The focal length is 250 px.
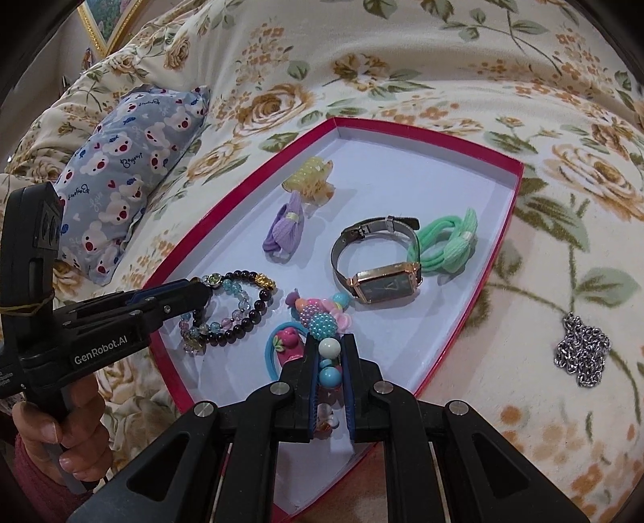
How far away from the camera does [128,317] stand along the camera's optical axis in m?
0.096

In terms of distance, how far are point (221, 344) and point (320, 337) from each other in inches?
3.45

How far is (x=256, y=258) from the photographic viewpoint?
7.72 inches

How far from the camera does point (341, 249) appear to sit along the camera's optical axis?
0.564ft

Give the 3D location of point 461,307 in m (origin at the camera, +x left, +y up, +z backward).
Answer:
(-0.077, -0.018, -0.127)

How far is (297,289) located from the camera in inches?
6.61

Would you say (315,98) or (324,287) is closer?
(324,287)

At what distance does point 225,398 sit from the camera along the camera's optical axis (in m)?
0.139

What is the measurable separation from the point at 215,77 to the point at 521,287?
717 mm

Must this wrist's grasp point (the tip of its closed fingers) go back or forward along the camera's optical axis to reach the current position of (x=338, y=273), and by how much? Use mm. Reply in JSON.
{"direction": "forward", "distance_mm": 22}

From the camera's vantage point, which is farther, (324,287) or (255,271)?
(255,271)

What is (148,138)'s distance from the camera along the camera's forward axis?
0.399m

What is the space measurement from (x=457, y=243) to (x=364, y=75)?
0.397 metres

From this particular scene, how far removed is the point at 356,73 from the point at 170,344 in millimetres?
489

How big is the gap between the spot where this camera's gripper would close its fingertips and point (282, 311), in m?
0.046

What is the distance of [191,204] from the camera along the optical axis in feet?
1.114

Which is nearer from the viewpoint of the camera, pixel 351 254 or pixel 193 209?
pixel 351 254

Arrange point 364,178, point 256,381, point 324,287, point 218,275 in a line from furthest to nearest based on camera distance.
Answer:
1. point 364,178
2. point 218,275
3. point 324,287
4. point 256,381

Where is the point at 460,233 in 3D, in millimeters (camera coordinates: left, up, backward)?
(-82, 26, -135)

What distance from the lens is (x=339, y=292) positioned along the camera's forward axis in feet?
0.514

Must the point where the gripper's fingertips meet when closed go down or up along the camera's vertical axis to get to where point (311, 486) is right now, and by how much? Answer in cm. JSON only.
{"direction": "down", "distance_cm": 7.5}

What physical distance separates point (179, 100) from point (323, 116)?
432 mm

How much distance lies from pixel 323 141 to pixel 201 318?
0.227 metres

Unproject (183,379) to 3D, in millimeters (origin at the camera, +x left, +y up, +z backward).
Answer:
(104, -75, -147)

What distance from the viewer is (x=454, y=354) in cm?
11.6

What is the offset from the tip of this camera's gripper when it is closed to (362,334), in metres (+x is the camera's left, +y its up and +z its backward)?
(-0.020, 0.003, -0.010)

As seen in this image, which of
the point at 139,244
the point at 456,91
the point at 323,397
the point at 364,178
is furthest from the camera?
the point at 139,244
